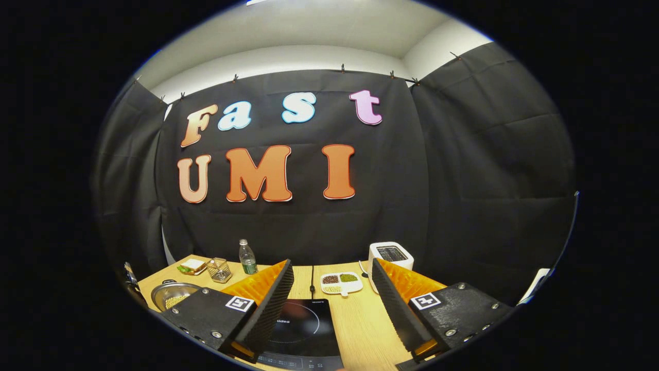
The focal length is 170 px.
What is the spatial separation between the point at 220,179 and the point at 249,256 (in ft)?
1.695

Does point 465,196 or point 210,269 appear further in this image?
point 465,196

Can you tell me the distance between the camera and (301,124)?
850 mm

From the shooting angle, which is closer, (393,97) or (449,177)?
(449,177)

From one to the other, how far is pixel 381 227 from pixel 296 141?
0.720 m

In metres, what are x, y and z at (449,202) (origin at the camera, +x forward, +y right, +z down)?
(0.744, 0.662, 0.086)

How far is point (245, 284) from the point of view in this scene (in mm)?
87

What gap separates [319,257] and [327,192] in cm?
41.2

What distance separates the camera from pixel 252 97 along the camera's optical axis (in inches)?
31.77

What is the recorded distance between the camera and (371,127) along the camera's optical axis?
0.895m

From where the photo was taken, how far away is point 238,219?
792 millimetres

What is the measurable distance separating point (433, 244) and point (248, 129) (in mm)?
1331

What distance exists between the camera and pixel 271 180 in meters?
0.821

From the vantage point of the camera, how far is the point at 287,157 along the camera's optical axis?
83.5cm

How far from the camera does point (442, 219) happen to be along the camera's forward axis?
0.769 m

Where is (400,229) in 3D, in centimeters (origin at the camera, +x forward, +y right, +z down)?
(87.5, 40.9, 26.7)

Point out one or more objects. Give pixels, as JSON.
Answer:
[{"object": "pot", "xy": [171, 292]}, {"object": "cooktop", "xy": [304, 324]}]

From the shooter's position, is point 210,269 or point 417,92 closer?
point 210,269
